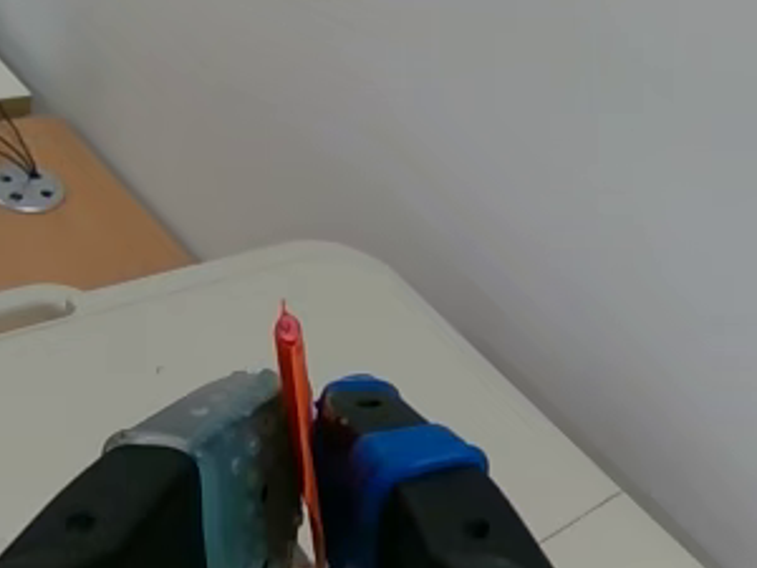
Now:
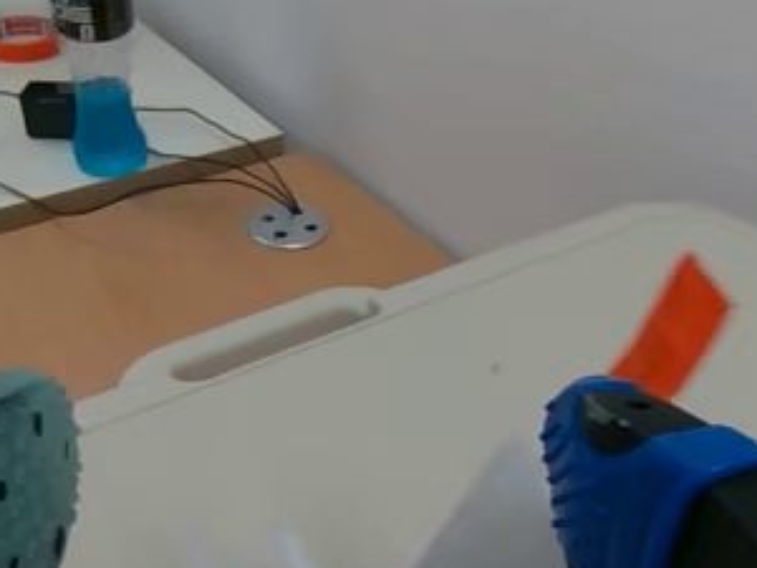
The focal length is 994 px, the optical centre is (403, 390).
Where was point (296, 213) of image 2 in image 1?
[34, 177]
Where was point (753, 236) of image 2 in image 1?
[391, 279]
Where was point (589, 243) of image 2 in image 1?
[259, 271]
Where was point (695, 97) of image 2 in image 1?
[374, 152]
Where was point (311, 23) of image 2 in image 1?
[68, 1]
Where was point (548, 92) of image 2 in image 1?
[265, 118]
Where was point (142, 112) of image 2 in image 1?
out of view
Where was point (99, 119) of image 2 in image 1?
out of view
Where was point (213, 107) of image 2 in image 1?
out of view
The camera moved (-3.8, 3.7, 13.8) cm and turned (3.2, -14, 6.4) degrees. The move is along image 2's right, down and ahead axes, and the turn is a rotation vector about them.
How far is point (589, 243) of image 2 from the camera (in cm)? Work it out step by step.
In image 1: (259, 271)
Lens distortion: small
Corrected for the turn = (259, 271) rotated by (-3.2, 14, -6.4) degrees = (494, 331)
Shift in x = 494 - 589 = -95 px
Pixels from centre = 494 - 403 = 91 px
Depth = (focal length * move right - pixels from centre * move ahead) / shift = (994 * (-3.8) - 91 * 13.8) / (-95) = (-3777.2 - 1255.8) / (-95) = -5033 / (-95) = 53.0 cm
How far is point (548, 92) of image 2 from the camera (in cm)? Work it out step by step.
In image 1: (265, 118)
Lens distortion: small
Corrected for the turn = (265, 118) rotated by (-3.2, 14, -6.4) degrees = (483, 182)
Shift in y = 182 - 92 = 90 px
Pixels from centre = 182 - 390 = -208 px
Depth = (focal length * move down - pixels from centre * move ahead) / shift = (994 * 3.7 - (-208) * 13.8) / 90 = (3677.8 - (-2870.4)) / 90 = 6548.2 / 90 = 72.8 cm
